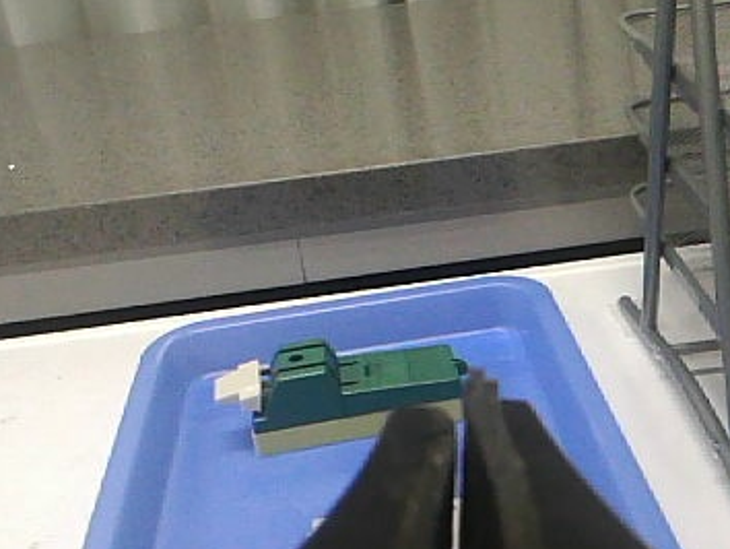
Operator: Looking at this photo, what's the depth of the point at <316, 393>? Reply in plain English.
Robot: The point at <316, 393> is at a depth of 57.3 centimetres.
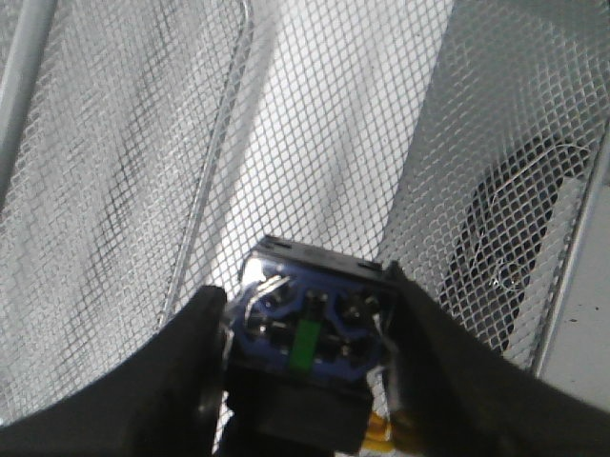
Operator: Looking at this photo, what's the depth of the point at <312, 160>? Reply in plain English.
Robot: The point at <312, 160> is at a depth of 26.5 centimetres.
